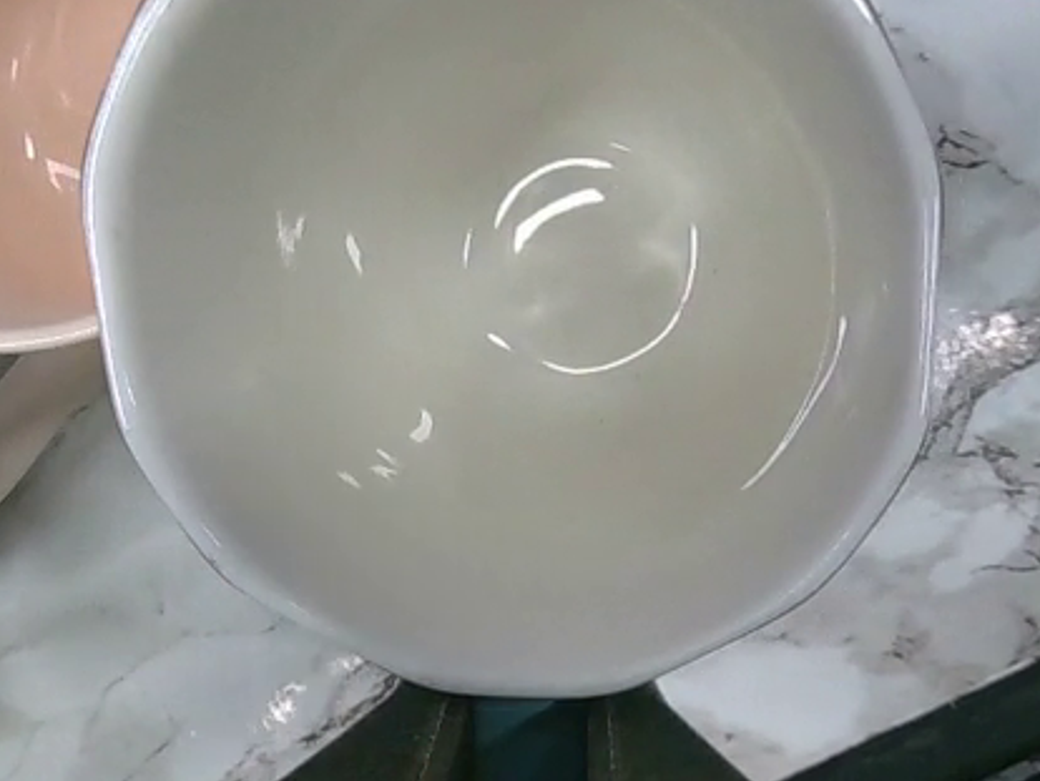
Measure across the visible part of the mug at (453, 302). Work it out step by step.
Actual span ≈ 7.9 cm
Edges: (99, 302), (930, 302)
Apparent span = 930 − 99 = 831 px
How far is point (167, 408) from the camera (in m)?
0.098
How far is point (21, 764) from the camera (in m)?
0.246
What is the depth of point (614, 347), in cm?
11.2
